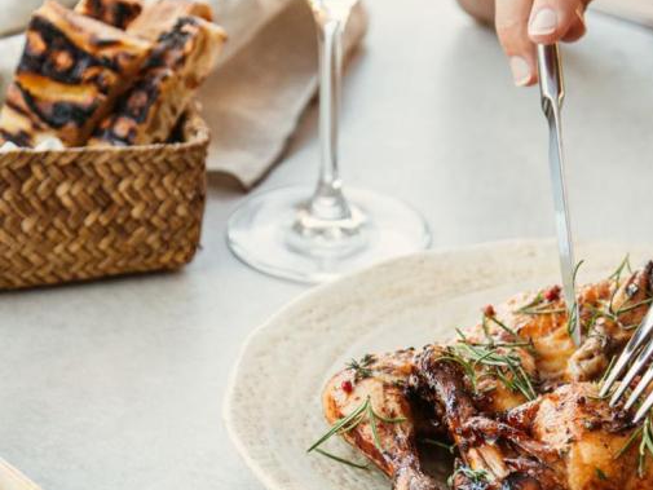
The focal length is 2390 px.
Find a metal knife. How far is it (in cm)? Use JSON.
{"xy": [556, 171], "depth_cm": 88.7}
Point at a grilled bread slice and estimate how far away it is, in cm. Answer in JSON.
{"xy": [164, 83], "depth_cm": 94.1}
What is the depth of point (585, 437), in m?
0.793
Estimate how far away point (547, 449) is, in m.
0.797
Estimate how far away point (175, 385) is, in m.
0.894
